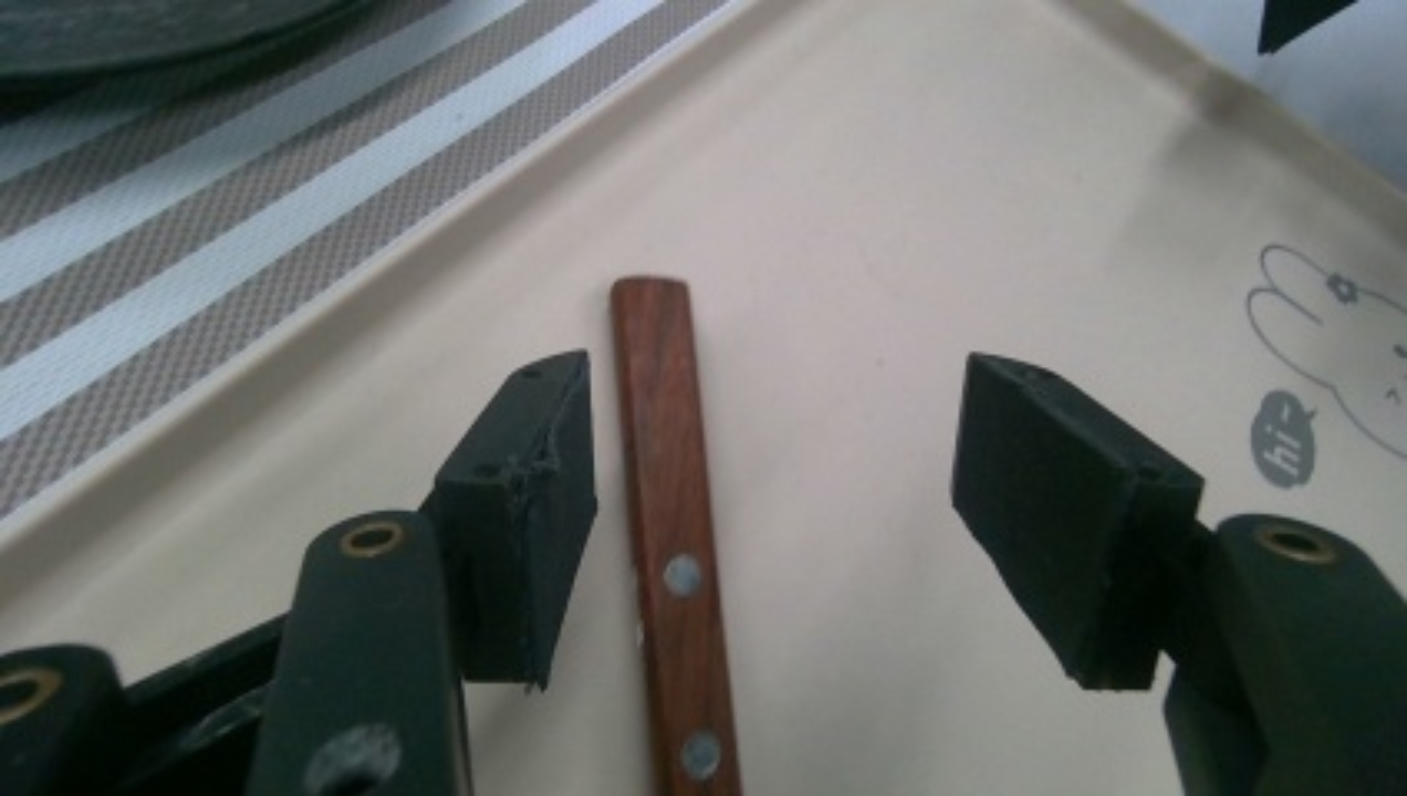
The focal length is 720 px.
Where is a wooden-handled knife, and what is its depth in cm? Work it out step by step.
Pixel: (668, 548)
Opposite edges: (633, 541), (712, 532)
Apparent size = sqrt((712 - 633)^2 + (541 - 532)^2) = 80 px
Actual size ≈ 1.4 cm
Depth = focal length * actual size / apparent size = 720 * 1.4 / 80 = 12.6 cm
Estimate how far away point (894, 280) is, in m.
0.176
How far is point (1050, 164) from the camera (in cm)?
21.0
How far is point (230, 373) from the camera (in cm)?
11.9
